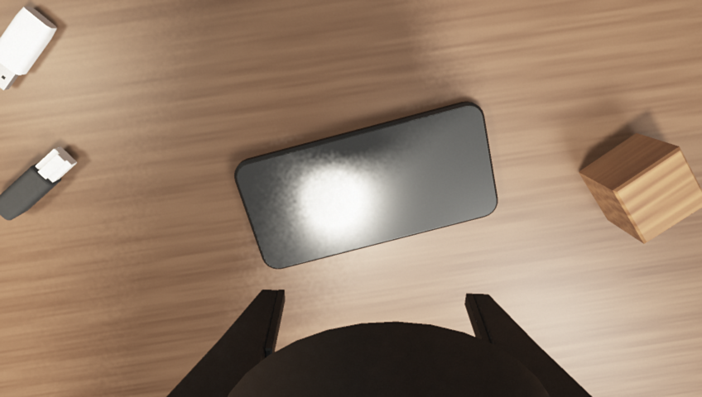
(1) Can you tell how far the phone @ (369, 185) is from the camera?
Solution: Looks like 274 mm.
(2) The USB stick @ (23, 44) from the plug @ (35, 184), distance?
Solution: Approximately 71 mm.
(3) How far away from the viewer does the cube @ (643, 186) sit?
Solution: I'd say 250 mm.
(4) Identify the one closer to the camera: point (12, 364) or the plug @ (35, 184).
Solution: It looks like the plug @ (35, 184) is nearer.
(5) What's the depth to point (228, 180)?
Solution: Point (228, 180) sits about 277 mm away.
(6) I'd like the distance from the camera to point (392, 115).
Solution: Depth: 270 mm.
